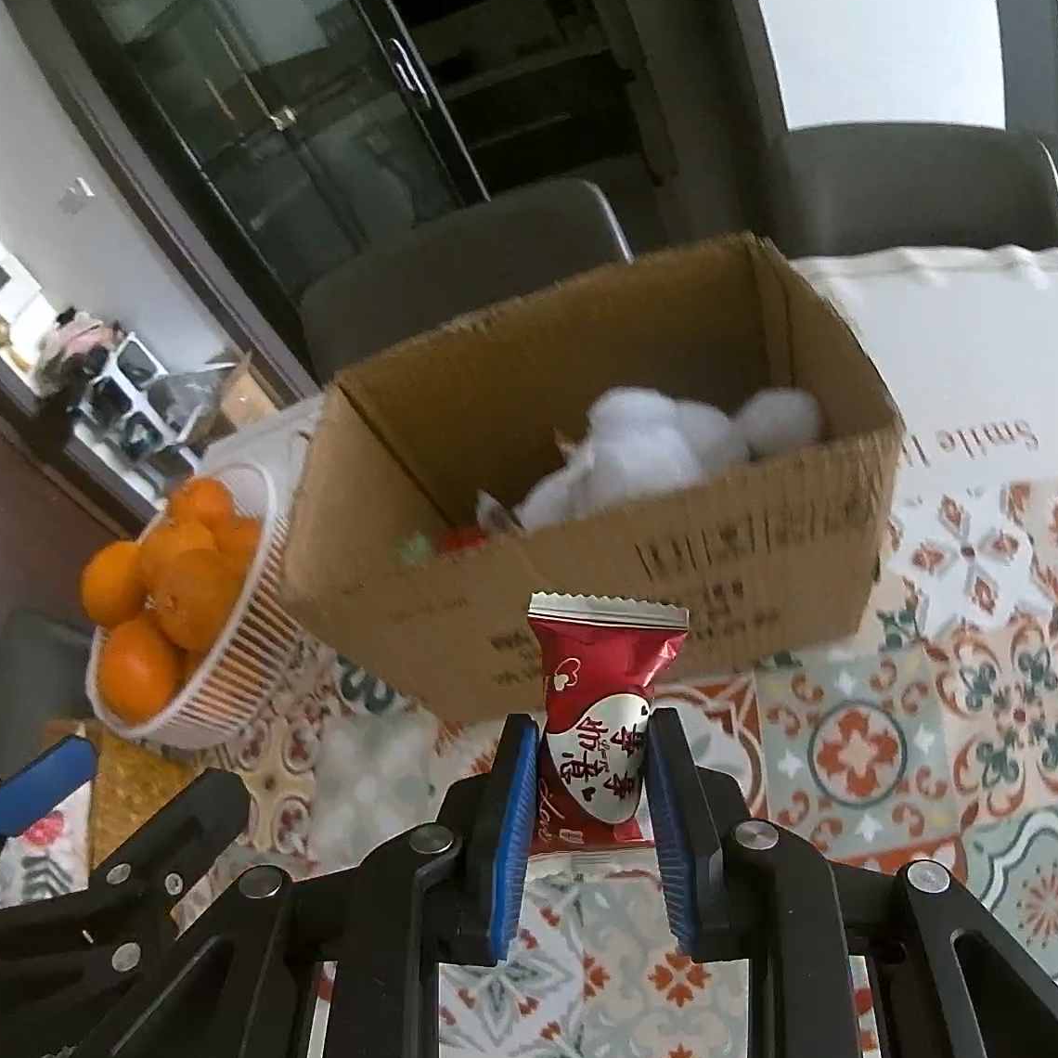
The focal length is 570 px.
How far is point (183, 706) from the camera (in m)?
0.307
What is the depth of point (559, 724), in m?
0.114
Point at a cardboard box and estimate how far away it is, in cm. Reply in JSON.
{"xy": [673, 574], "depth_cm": 20.3}
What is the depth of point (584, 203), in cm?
45.5
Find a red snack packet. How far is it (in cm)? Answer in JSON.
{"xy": [599, 694], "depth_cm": 11.5}
